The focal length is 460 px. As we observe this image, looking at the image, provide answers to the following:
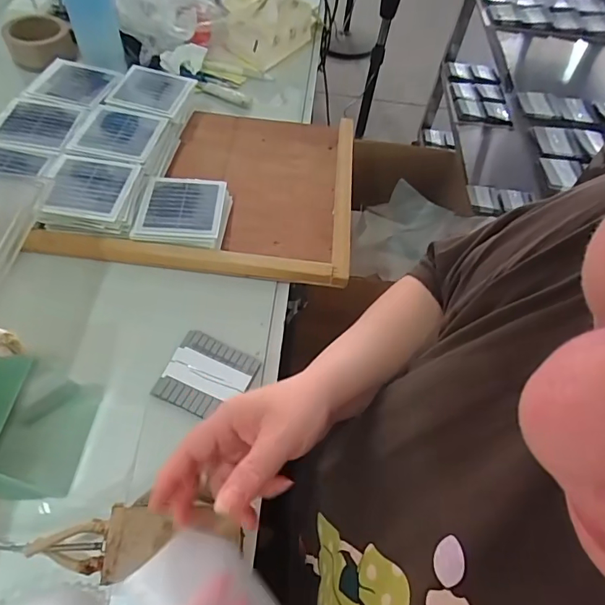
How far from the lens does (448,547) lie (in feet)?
0.806

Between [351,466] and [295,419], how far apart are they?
0.085m

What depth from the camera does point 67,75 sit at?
65.4 centimetres

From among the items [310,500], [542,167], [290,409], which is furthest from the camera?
[542,167]

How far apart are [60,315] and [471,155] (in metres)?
1.340

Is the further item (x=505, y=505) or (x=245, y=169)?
(x=245, y=169)

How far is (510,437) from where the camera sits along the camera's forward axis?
0.804 ft

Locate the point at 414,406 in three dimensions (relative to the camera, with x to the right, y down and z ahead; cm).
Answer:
(7.7, 7.1, 31.1)

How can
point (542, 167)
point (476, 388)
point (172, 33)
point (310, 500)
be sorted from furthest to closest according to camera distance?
1. point (542, 167)
2. point (172, 33)
3. point (310, 500)
4. point (476, 388)

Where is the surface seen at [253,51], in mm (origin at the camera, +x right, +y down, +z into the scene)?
(-84, -429, 777)

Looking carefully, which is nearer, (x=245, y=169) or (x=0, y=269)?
(x=0, y=269)

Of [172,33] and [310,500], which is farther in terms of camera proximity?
[172,33]

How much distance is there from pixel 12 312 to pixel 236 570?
32.1cm

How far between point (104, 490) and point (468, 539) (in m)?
0.304

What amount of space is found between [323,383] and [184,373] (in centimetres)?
18.5

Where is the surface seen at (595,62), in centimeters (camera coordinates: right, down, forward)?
(89.5, -73.2, 139.0)

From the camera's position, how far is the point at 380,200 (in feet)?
3.806

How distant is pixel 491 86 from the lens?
1.637 m

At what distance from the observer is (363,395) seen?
361mm

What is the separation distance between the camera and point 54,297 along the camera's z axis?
0.470 m

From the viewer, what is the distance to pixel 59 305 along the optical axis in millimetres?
466

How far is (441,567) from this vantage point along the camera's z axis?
0.803ft

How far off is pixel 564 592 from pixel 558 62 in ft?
6.878
